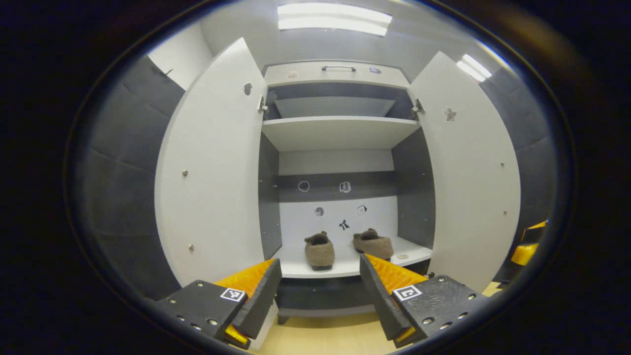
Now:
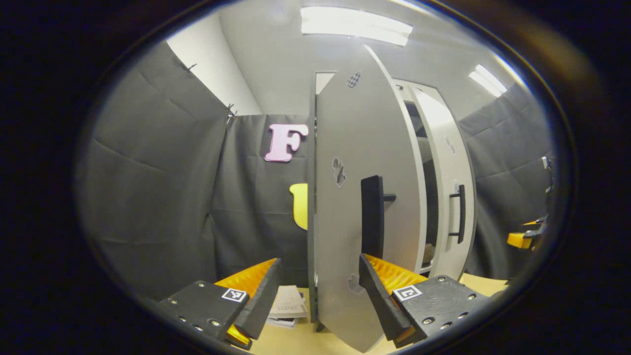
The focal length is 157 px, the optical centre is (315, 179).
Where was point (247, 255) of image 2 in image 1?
hidden
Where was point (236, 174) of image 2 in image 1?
hidden
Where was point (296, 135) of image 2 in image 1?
hidden
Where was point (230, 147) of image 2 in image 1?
hidden
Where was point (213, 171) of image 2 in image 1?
hidden
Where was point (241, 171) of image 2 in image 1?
hidden
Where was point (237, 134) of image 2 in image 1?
hidden
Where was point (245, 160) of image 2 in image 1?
hidden
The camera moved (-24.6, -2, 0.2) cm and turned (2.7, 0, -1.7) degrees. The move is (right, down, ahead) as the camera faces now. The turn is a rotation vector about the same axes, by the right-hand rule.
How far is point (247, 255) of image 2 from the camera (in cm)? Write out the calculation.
Match in image 1: hidden, so can't triangulate
Depth by eye ≈ 80.8 cm
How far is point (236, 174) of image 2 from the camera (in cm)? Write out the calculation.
Match in image 1: hidden, so can't triangulate
Depth by eye ≈ 89.8 cm
